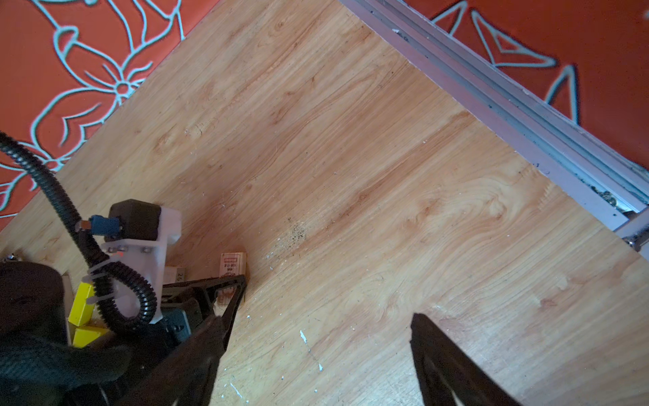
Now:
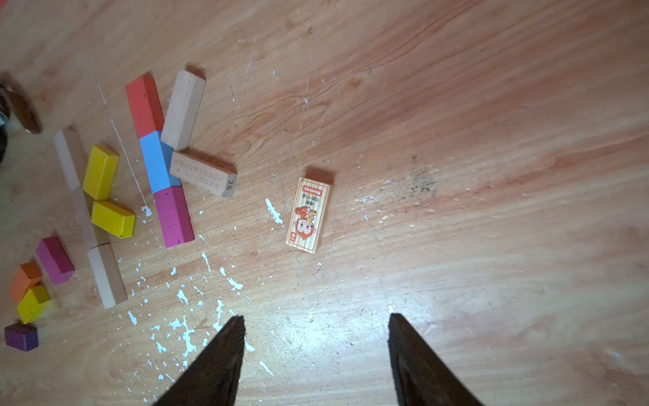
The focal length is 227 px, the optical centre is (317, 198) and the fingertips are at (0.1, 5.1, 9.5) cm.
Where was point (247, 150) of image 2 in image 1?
[191, 248]
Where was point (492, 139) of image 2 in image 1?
[325, 195]
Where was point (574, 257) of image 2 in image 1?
[389, 249]
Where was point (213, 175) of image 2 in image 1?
[167, 273]
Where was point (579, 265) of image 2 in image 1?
[394, 253]
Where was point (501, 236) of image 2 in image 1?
[349, 251]
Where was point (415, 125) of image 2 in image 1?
[285, 200]
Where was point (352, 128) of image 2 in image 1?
[252, 213]
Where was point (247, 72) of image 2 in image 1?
[188, 199]
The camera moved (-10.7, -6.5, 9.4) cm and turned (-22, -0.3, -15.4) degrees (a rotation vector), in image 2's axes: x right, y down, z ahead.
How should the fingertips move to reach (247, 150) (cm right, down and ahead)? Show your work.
Same point in image 1: (191, 248)
Lens distortion: small
Without the rotation = (191, 248) rotated by (22, 0.3, 15.4) degrees = (193, 125)
Parallax in x = 193 - 247 = -54 px
Pixels from centre = 193 - 317 = -124 px
Depth = (focal length × move right - pixels from centre × move ahead) / parallax = (227 × (-10.7) - (-124) × 9.4) / (-54) = (-2428.9 - (-1165.6)) / (-54) = -1263.3 / (-54) = 23.4 cm
Right of the camera ≈ -7.2 cm
Down from the camera ≈ -4.5 cm
Offset = (right, down, depth) - fingertips = (-7.2, -4.5, 23.4) - (0.1, 5.1, 9.5) = (-7.3, -9.6, 13.9) cm
Would closing now pinch that exact spot? no
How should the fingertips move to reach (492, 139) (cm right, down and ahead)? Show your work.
Same point in image 1: (325, 195)
Lens distortion: small
Without the rotation = (325, 195) rotated by (22, 0.3, 15.4) degrees = (340, 107)
Parallax in x = 340 - 492 = -152 px
Pixels from centre = 340 - 317 = 23 px
Depth = (focal length × move right - pixels from centre × move ahead) / parallax = (227 × (-10.7) - 23 × 9.4) / (-152) = (-2428.9 - 216.2) / (-152) = -2645.1 / (-152) = 17.4 cm
Right of the camera ≈ 13.4 cm
Down from the camera ≈ -4.2 cm
Offset = (right, down, depth) - fingertips = (13.4, -4.2, 17.4) - (0.1, 5.1, 9.5) = (13.3, -9.3, 7.9) cm
Would closing now pinch that exact spot? no
